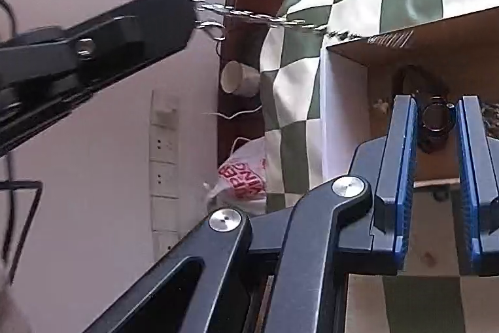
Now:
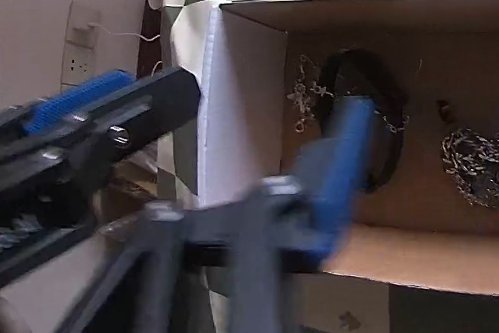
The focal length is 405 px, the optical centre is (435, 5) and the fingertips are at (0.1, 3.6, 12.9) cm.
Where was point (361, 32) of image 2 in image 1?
[414, 55]
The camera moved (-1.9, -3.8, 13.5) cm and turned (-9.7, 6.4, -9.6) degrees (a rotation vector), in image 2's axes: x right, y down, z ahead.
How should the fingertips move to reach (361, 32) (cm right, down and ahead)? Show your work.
Same point in image 1: (414, 55)
Lens distortion: small
With the camera's turn undone = (414, 55) rotated by (9.7, -6.4, 9.6) degrees = (366, -21)
Shift in y = -21 - 32 = -53 px
Pixels from centre = -21 - 5 = -26 px
Depth = (focal length × move down - pixels from centre × move ahead) / shift = (405 × (-3.8) - (-26) × 13.5) / (-53) = (-1539 - (-351)) / (-53) = -1188 / (-53) = 22.4 cm
Right of the camera = (x - centre x) × depth / focal length = (361 - 435) × 22.4 / 405 = -4.1 cm
Down from the camera = (y - centre y) × depth / focal length = (32 - 5) × 22.4 / 405 = 1.5 cm
From the fingertips = (right, down, depth) - fingertips = (-4.1, 1.5, 22.4) - (0.1, 3.6, 12.9) = (-4.2, -2.1, 9.5) cm
Is that point where the fingertips would close? no
